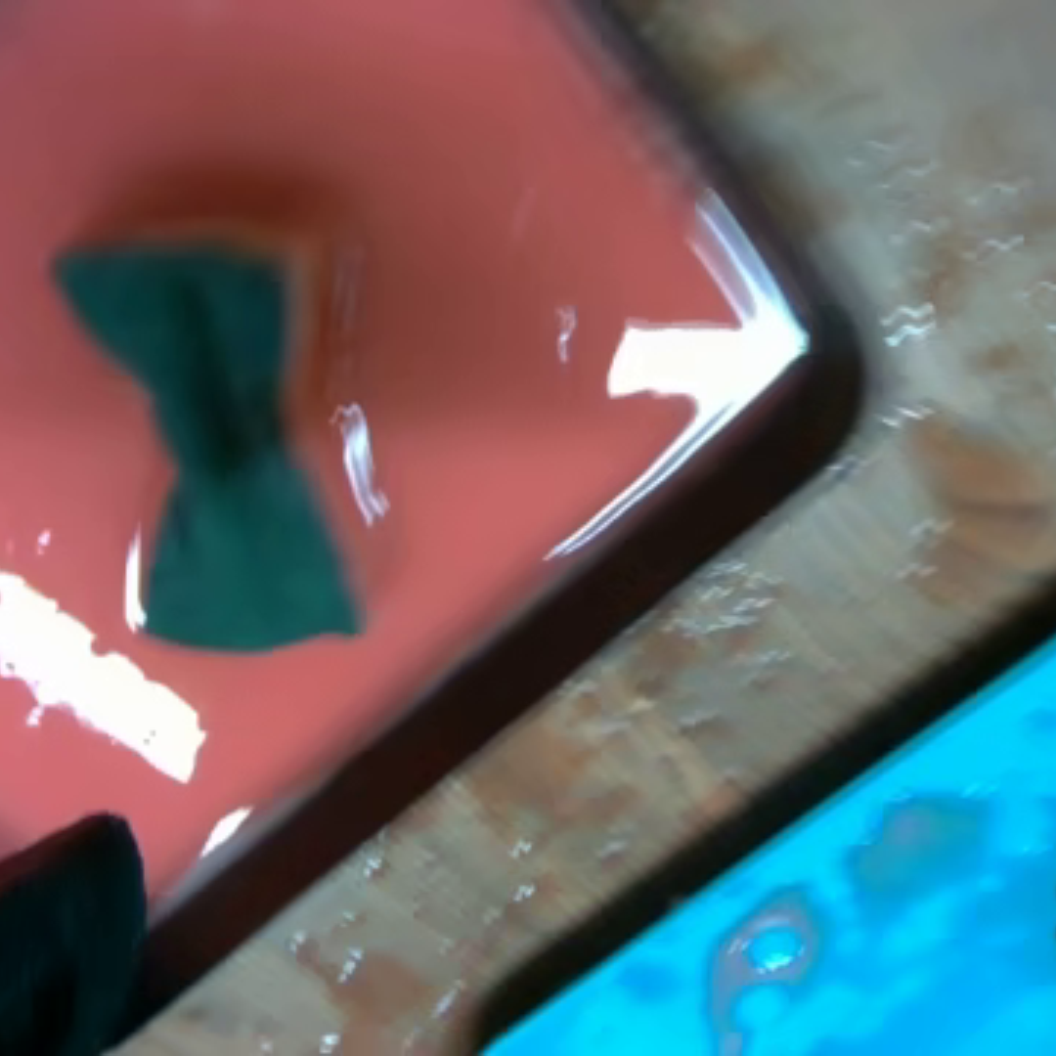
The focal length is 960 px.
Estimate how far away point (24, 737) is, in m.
0.24
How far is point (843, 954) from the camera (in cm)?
30.8
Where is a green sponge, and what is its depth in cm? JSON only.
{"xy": [180, 303], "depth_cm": 18.2}
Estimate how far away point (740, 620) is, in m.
0.26
